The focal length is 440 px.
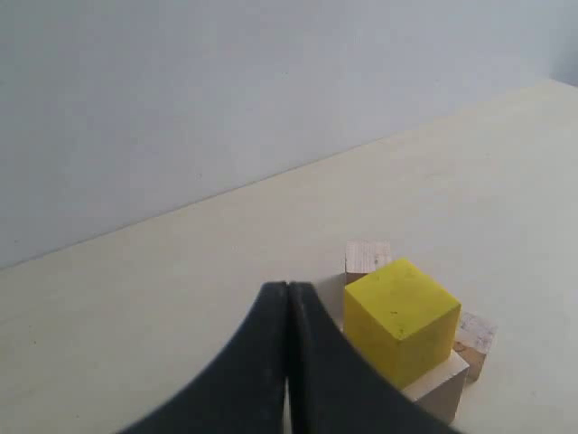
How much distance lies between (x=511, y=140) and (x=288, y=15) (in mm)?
441

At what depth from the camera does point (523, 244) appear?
1.835ft

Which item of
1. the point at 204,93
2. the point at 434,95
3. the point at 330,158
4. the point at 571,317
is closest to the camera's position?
the point at 571,317

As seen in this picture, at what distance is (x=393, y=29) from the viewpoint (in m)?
0.697

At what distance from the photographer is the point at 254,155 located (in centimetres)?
69.0

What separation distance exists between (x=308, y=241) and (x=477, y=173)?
11.86 inches

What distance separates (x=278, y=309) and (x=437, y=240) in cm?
51.7

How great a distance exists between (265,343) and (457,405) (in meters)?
0.356

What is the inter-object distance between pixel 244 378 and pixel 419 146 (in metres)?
0.746

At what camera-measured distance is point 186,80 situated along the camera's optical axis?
580mm

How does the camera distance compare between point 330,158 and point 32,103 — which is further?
point 330,158

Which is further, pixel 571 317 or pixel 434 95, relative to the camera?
pixel 434 95

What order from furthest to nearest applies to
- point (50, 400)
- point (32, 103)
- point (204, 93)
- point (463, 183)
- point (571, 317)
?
point (463, 183) → point (204, 93) → point (32, 103) → point (571, 317) → point (50, 400)

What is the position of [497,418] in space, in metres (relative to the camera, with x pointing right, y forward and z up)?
(0.182, 0.389, -0.191)

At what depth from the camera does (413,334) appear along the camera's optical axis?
299 mm

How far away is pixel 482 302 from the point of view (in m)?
0.490

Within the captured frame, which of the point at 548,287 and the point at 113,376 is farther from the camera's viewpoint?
the point at 548,287

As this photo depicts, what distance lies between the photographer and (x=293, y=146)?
0.718 m

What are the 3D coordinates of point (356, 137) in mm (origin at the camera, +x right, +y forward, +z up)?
(121, 776, 103)

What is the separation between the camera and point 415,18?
0.709 meters

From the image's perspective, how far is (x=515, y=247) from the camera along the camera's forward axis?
557 millimetres

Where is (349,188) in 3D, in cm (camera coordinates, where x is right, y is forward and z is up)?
(9.6, 68.4, 1.3)

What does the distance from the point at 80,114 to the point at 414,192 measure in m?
0.466
